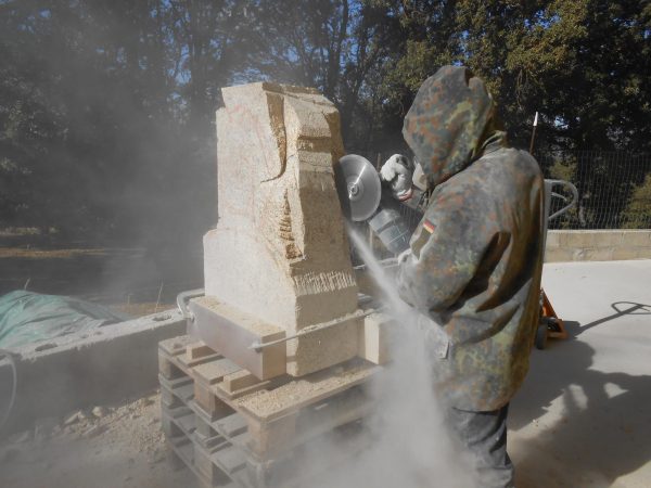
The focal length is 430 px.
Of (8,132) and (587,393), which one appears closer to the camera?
(587,393)

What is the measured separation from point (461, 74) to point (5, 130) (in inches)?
317

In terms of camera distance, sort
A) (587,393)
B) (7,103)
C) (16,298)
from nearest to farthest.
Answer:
(587,393)
(16,298)
(7,103)

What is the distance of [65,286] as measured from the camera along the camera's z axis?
7469 millimetres

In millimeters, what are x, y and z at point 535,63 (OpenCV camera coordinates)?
(4305, -3704, 8859)

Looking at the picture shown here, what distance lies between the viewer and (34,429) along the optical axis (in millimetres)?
2926

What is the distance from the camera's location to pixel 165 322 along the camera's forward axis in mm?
3514

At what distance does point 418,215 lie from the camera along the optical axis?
7.71 meters

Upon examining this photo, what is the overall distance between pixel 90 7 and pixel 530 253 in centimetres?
840

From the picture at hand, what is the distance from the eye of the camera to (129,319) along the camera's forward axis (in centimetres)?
393

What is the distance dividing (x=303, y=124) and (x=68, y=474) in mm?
2504

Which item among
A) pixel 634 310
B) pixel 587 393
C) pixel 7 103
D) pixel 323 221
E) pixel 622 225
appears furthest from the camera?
pixel 622 225

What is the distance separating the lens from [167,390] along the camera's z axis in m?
2.57

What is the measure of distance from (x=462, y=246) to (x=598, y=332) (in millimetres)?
3995

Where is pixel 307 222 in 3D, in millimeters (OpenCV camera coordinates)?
(-83, -98, 1997)

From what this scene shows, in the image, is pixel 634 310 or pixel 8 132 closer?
pixel 634 310

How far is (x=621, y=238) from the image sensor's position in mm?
7844

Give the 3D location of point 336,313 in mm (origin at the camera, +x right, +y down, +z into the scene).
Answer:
(56, 343, 2115)

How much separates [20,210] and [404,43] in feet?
32.0

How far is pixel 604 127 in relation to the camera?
10938 mm

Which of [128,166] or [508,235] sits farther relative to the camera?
[128,166]

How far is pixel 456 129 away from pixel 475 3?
31.3 feet

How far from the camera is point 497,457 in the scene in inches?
69.4
